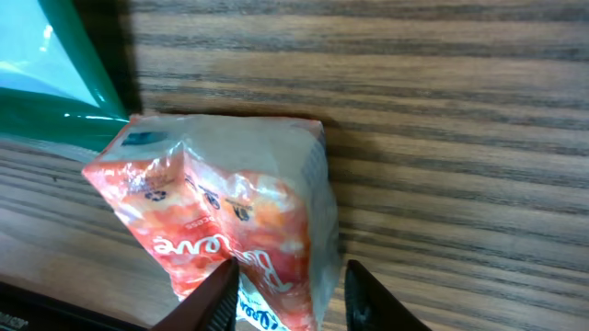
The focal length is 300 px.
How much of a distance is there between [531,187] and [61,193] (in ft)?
0.556

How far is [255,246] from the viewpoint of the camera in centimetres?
6.6

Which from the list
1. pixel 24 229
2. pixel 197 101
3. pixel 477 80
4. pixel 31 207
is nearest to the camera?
pixel 477 80

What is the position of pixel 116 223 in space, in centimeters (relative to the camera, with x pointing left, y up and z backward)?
(7.9, -2.7, -13.3)

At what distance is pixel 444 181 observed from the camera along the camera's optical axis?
2.83 inches

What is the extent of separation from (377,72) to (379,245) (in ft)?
0.180

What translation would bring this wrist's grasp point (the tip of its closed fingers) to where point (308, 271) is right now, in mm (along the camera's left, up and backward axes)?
(-4, 10, 25)

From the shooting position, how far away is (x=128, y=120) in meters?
0.084

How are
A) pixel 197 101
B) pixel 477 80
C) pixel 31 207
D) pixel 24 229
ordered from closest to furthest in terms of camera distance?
pixel 477 80, pixel 197 101, pixel 31 207, pixel 24 229

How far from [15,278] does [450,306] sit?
1.012ft

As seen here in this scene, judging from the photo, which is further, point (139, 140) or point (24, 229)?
point (24, 229)

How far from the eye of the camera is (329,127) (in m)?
0.072

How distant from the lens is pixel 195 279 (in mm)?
91

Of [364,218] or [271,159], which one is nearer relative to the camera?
[271,159]

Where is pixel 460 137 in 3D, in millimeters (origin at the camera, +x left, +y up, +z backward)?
(-37, 6, -64)

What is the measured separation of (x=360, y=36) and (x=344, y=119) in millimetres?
19

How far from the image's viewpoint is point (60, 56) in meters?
0.068

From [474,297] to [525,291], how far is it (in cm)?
1.4

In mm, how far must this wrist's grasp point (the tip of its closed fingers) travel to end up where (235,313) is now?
20

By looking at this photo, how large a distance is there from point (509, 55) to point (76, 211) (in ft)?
0.551

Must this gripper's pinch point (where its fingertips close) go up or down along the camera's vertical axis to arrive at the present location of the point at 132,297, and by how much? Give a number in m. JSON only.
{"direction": "down", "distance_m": 0.049}

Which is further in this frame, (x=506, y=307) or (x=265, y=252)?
(x=506, y=307)

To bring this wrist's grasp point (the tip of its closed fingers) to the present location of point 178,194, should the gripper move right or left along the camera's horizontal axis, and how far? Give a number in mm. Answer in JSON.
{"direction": "left", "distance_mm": 27}

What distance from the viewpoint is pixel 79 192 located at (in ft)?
0.414

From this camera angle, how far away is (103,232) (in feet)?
0.466

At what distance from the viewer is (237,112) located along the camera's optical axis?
0.077 metres

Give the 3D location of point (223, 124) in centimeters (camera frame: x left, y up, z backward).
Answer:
(1.6, 0.9, -6.9)
